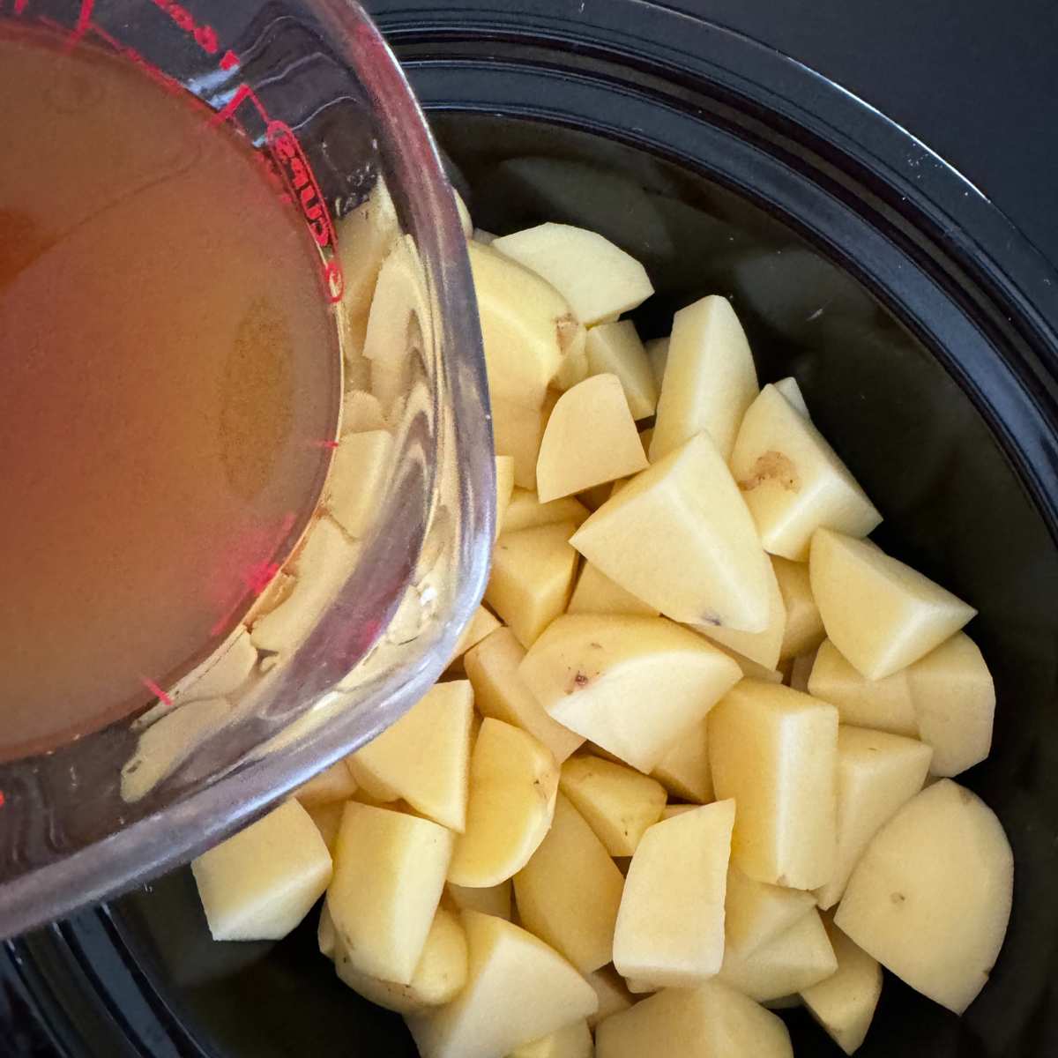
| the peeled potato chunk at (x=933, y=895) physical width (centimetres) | 3.4 |
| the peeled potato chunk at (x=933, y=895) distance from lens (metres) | 0.363 |
